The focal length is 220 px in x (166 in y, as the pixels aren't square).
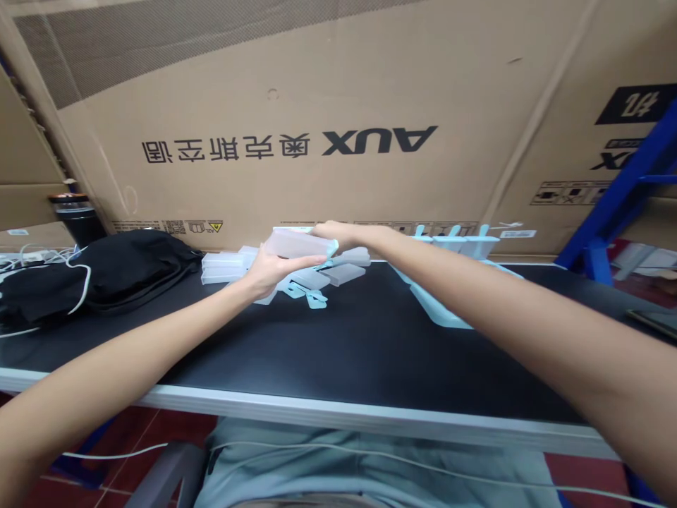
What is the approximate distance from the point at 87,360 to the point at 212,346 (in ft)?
0.404

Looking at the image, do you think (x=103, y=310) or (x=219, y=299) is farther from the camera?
(x=103, y=310)

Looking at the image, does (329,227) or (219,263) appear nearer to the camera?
(329,227)

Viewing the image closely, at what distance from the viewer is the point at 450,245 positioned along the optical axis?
0.545 metres

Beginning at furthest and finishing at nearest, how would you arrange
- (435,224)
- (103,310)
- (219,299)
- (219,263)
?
1. (435,224)
2. (219,263)
3. (103,310)
4. (219,299)

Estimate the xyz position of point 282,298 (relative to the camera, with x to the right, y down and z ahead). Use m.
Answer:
(-0.095, 0.102, 0.371)

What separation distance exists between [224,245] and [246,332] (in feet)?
1.066

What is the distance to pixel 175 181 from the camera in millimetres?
428

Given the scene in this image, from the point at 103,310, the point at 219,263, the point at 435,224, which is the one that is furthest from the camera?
the point at 435,224

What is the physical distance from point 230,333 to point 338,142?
466 millimetres

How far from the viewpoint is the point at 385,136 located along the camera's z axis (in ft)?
1.439

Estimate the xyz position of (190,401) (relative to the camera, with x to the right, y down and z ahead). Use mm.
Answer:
(-153, 207, 205)

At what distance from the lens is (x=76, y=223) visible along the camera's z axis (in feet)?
1.234

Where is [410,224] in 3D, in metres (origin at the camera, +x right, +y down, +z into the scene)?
(0.148, -0.084, 0.539)

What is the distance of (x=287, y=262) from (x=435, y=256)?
0.163m

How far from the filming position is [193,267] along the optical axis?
0.439m

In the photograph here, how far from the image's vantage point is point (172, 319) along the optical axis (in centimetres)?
20.9

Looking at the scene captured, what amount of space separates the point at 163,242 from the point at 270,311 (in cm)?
33.7

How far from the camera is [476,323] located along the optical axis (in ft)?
0.747

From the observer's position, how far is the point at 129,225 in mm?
464

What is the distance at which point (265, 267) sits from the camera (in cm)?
28.1

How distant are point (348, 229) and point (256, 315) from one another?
0.221 metres
